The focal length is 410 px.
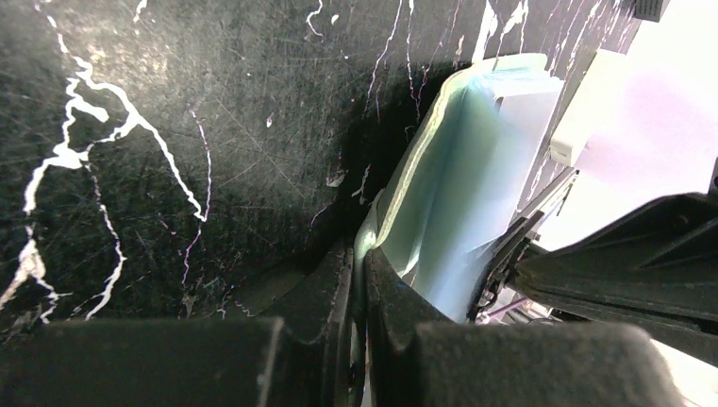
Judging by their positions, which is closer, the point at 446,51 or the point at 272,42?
the point at 272,42

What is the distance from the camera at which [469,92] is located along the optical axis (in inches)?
6.40

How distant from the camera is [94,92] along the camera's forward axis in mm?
64

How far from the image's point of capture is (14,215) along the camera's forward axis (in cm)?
6.3

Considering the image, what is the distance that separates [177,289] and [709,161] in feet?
2.381

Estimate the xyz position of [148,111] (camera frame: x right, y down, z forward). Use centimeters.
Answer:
(-3.7, -1.6, 7.2)

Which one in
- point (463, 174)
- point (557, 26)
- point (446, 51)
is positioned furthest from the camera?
point (557, 26)

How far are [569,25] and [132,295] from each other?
289 mm

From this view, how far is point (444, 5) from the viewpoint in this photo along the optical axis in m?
0.133

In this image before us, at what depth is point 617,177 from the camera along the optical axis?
0.651 metres

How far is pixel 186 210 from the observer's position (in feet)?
0.289

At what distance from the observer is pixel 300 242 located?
12.8cm

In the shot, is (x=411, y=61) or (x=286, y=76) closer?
(x=286, y=76)

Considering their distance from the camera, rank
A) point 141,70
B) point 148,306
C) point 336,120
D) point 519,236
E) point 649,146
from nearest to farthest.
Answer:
point 141,70, point 148,306, point 336,120, point 519,236, point 649,146

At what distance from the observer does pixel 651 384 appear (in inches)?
1.19

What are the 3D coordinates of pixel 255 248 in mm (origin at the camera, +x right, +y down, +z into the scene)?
(-28, 12, 112)

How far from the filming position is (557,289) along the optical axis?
151 mm

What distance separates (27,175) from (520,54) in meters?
0.213

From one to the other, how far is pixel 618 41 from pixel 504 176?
15.80 inches

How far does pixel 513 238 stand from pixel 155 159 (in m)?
0.460

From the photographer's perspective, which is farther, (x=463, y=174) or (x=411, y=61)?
(x=463, y=174)

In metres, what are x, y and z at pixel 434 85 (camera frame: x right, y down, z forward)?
(0.028, -0.044, 0.152)

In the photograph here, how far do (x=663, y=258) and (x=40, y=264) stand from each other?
0.602 ft
